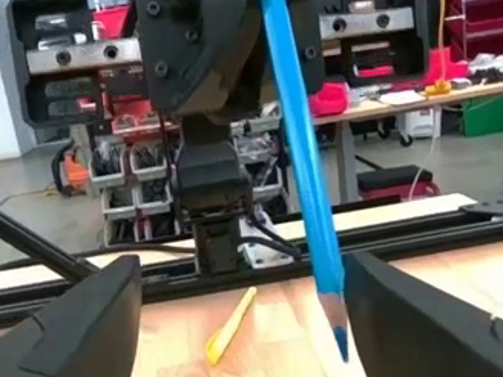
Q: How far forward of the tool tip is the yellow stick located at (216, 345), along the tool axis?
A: 28.8 cm
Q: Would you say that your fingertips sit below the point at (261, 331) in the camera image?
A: no
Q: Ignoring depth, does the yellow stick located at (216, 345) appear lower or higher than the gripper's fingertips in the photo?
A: lower
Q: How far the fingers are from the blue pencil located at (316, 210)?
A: 2.6 cm
